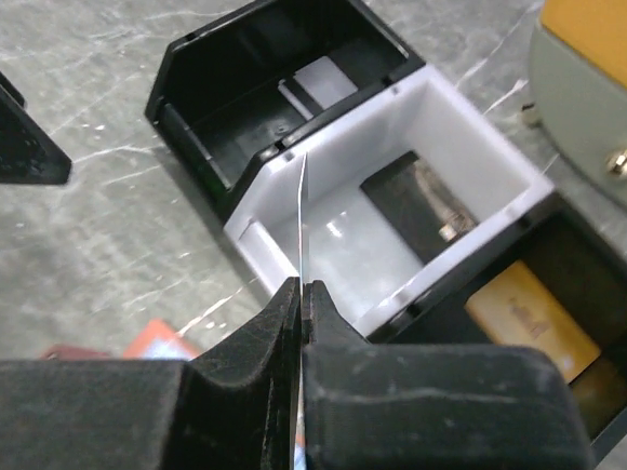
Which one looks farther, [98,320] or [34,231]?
[34,231]

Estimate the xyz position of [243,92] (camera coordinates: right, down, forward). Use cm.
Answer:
(-6.1, -12.4, 37.1)

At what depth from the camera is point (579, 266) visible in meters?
0.275

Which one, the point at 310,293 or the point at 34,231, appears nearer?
the point at 310,293

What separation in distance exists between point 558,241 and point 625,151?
8.5 centimetres

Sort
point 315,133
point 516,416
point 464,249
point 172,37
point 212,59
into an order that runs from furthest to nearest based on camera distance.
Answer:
1. point 172,37
2. point 212,59
3. point 315,133
4. point 464,249
5. point 516,416

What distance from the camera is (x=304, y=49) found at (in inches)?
14.66

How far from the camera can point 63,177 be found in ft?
0.643

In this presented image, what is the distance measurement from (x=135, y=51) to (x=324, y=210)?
0.241m

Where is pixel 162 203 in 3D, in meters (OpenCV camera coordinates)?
(-0.121, -0.025, 0.344)

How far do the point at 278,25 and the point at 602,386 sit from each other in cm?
35.3

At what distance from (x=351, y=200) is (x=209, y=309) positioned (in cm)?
13.9

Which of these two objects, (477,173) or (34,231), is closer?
(477,173)

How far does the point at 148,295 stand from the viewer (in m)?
0.317

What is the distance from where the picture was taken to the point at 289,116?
1.215 feet

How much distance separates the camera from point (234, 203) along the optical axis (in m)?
0.292

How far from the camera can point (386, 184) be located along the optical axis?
0.346 metres

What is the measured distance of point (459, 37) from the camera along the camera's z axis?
408mm

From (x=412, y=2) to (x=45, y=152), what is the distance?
0.378 m

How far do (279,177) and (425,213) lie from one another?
13.1 cm

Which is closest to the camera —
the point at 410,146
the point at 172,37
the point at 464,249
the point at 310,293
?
the point at 310,293

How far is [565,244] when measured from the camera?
0.901 ft

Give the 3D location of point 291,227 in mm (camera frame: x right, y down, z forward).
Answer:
(-17, -6, 332)
